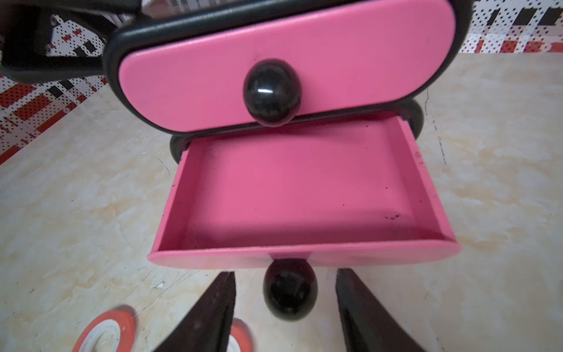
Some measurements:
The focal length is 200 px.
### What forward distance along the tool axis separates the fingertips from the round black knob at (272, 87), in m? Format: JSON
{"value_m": 0.040}

